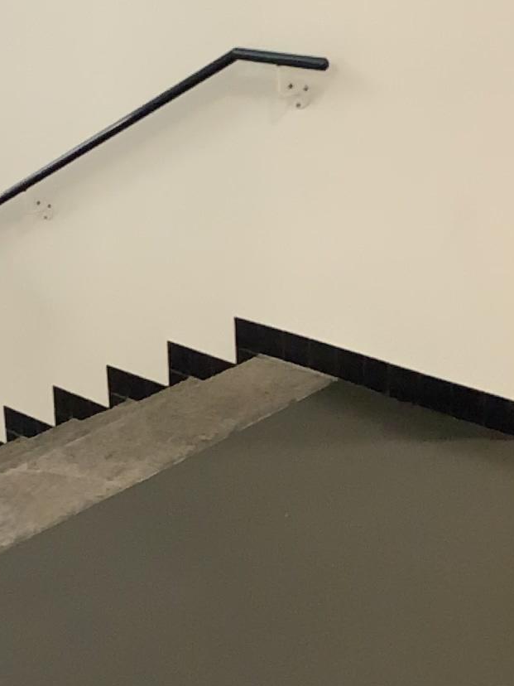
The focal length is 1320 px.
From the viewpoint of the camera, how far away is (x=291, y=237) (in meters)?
3.68

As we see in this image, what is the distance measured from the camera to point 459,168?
324 cm

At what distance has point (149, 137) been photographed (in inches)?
156

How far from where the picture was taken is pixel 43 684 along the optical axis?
7.89 ft

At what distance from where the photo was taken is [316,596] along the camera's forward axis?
266 centimetres

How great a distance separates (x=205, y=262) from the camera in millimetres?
3945

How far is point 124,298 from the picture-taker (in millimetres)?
4249

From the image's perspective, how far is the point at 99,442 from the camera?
3388 millimetres

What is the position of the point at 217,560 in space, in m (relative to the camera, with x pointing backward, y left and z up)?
(-2.80, 0.08, -0.46)

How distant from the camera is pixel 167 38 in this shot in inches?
149
